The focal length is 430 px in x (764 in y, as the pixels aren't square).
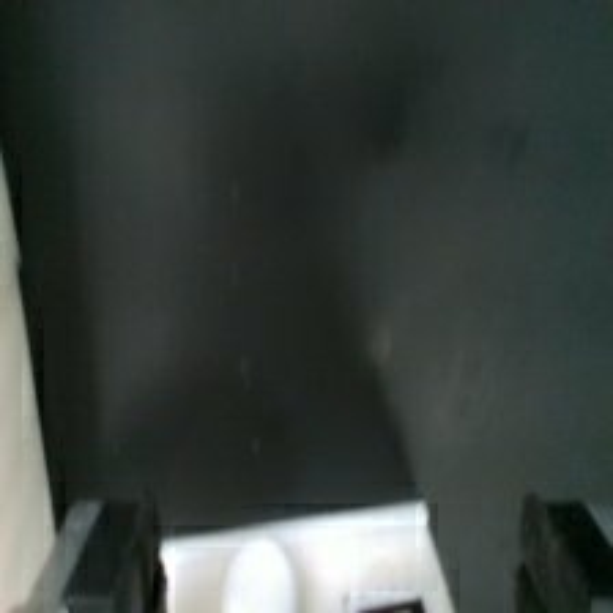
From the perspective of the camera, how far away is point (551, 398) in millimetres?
141

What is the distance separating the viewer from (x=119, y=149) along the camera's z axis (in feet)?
0.324

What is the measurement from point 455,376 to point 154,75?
9.6 cm

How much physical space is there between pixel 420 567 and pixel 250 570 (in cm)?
5.8

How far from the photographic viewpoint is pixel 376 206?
113mm

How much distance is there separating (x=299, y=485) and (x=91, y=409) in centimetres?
5.9

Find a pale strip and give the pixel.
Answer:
(15, 411)

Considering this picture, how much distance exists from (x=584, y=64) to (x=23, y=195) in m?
0.139

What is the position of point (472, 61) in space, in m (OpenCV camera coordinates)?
(0.040, -0.033, 0.107)

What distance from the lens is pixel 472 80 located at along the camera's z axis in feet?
0.357

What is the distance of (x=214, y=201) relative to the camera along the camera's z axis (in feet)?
0.346

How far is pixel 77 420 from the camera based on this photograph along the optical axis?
0.377ft

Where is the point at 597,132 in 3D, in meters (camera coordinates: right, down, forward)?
(0.079, -0.026, 0.119)

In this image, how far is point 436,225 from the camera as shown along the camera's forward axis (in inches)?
4.63

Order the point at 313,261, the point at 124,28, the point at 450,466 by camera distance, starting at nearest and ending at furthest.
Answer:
the point at 124,28
the point at 313,261
the point at 450,466

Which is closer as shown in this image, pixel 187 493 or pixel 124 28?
pixel 124 28

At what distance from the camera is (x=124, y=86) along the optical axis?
96 millimetres

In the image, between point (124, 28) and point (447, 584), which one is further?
point (447, 584)
